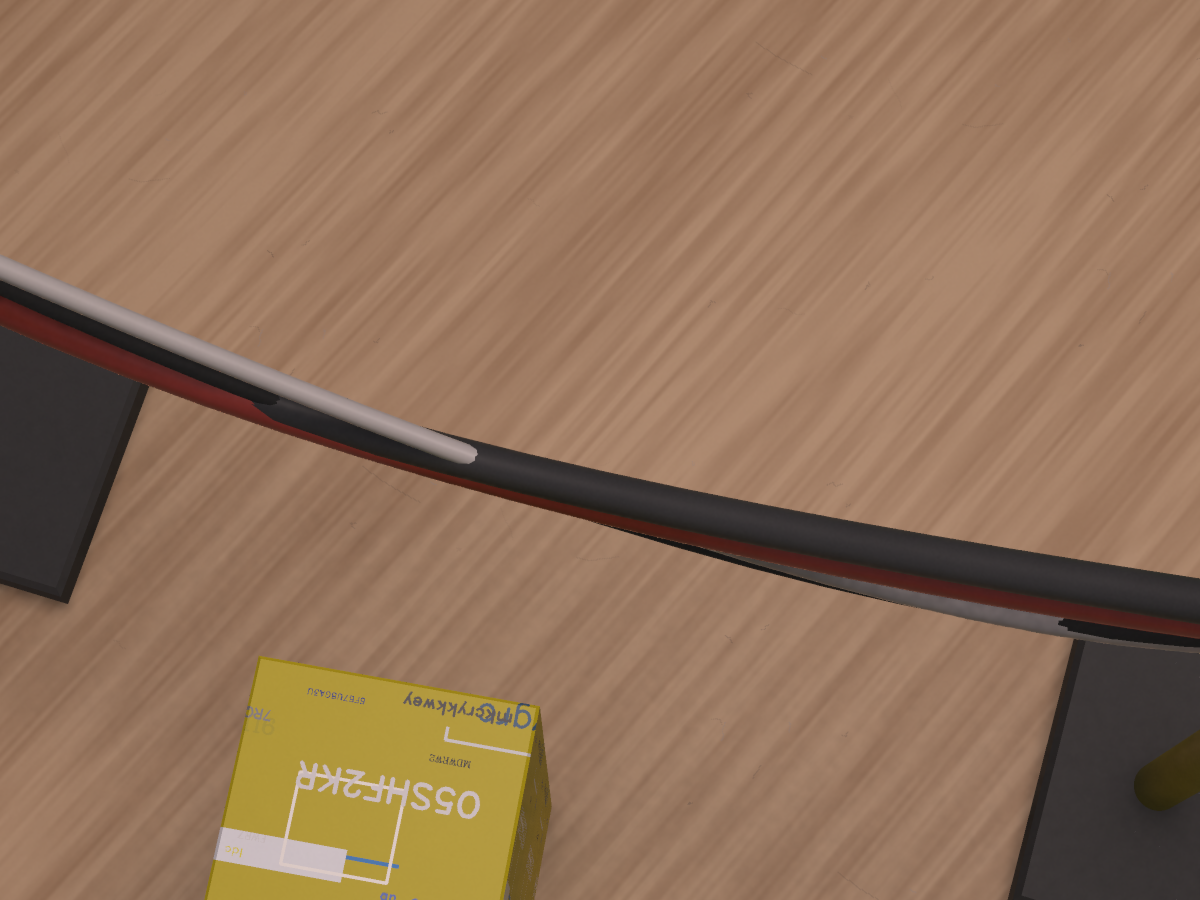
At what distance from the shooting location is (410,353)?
79.7cm

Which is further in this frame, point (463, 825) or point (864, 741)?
point (864, 741)

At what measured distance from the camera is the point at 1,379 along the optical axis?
77.8 cm

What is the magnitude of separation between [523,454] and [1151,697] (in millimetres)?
251

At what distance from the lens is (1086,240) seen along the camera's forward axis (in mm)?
809

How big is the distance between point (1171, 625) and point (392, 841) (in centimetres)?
18.9

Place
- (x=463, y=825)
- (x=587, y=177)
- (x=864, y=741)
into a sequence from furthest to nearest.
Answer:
(x=587, y=177)
(x=864, y=741)
(x=463, y=825)

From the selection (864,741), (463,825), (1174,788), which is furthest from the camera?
(864,741)

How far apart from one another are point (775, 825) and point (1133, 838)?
0.11m

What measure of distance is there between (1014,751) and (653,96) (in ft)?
0.83

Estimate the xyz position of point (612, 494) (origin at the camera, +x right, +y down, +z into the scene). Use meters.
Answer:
(0.003, 0.011, 0.599)

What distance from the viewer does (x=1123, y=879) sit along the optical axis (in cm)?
73.5

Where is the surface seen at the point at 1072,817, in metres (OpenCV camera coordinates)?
(0.146, 0.114, 0.740)

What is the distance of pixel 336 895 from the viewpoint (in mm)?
564

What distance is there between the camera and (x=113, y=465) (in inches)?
30.56

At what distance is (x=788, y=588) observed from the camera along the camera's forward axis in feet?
2.54

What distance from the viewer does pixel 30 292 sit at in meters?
0.58

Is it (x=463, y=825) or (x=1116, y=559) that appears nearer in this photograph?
(x=463, y=825)

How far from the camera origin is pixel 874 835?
753mm

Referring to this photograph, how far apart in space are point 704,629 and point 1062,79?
23.1cm

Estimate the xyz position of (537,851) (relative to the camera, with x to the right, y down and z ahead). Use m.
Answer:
(-0.018, 0.119, 0.707)

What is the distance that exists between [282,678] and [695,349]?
0.26 meters

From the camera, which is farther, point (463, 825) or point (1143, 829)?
point (1143, 829)
